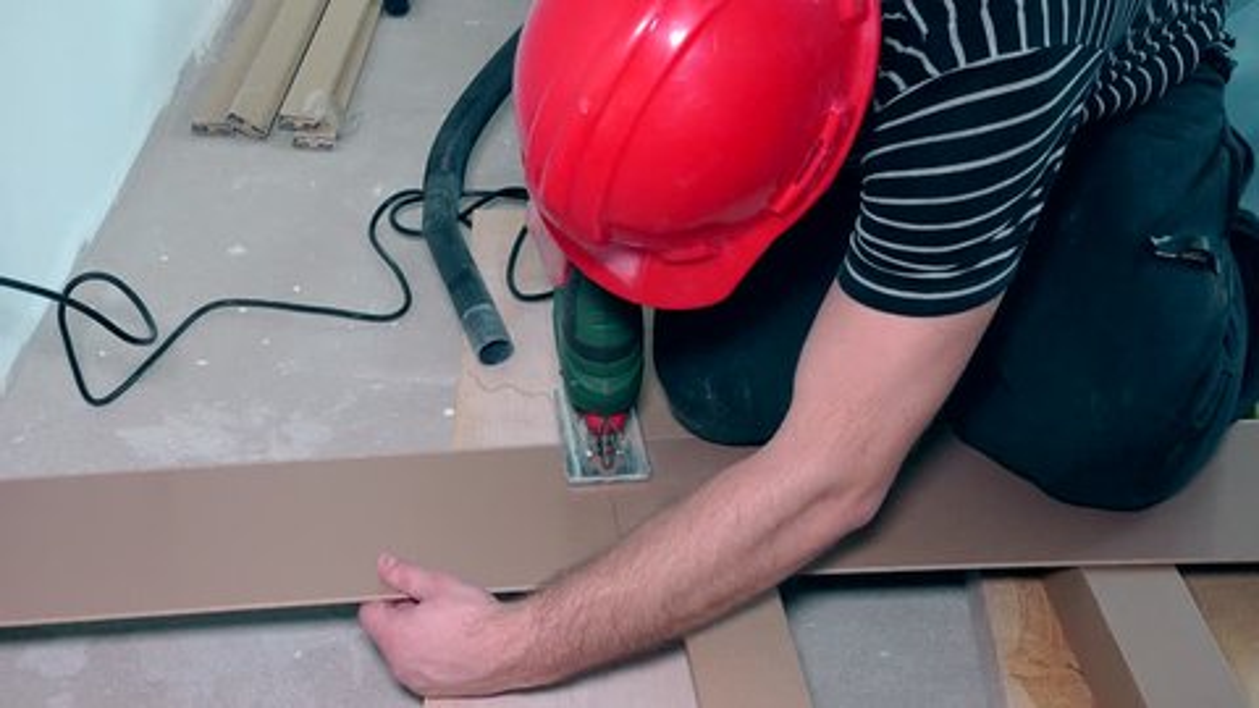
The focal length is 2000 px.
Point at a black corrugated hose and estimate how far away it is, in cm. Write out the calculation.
Location: (452, 195)
Edges: (478, 357), (518, 30)
Size in the image = sqrt((518 - 478)**2 + (357 - 30)**2) = 329 px
True size ~ 29.5 cm
Distance = focal length * true size / size in the image = 2000 * 29.5 / 329 = 179.3 cm
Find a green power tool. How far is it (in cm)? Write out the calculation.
Location: (599, 381)
Edges: (588, 279), (609, 481)
Size in the image = sqrt((609 - 588)**2 + (481 - 279)**2) = 203 px
True size ~ 14.6 cm
Distance = focal length * true size / size in the image = 2000 * 14.6 / 203 = 143.8 cm
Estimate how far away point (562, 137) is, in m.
1.138
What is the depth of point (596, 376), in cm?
143.0
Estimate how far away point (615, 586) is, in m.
1.280
